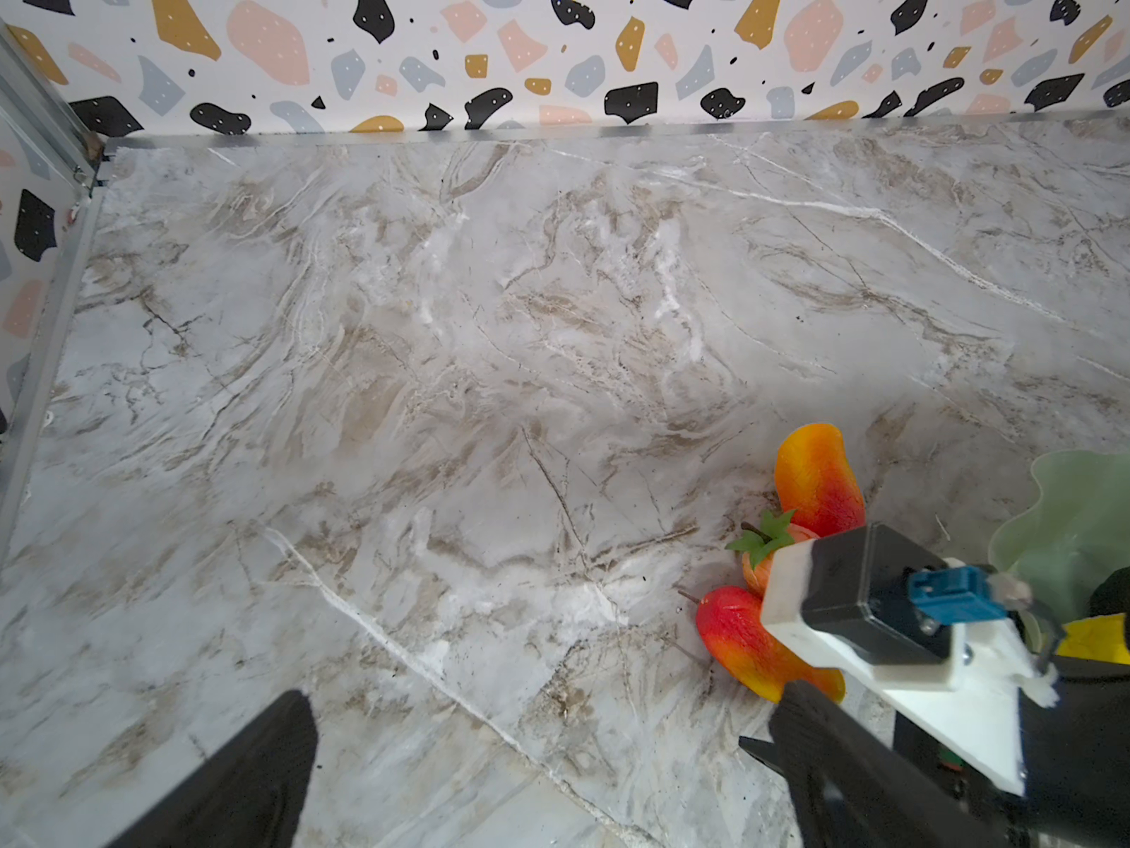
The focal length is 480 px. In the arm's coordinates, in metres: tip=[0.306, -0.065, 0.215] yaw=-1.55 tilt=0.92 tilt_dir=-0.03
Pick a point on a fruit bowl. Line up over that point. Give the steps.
Fruit bowl: pixel (1107, 506)
Spot straight below the gripper: (515, 698)
Offset right in the image ≈ 0.383 m
Offset up in the image ≈ 0.103 m
Image right, in the arm's axes = (cos(yaw), sin(yaw)) = (cos(-1.55), sin(-1.55)) = (0.021, -1.000)
Image up, in the arm's axes = (-sin(yaw), cos(yaw)) = (1.000, 0.021)
Move = offset right × image right + offset up × image up = 0.383 × (0.021, -1.000) + 0.103 × (1.000, 0.021) = (0.111, -0.381) m
Goal = tip + move = (0.306, -0.065) + (0.111, -0.381) = (0.417, -0.446) m
Distance to move = √(0.111² + (-0.381)²) = 0.397 m
Already lined up (within 0.02 m)? 0.397 ≥ 0.02, so no
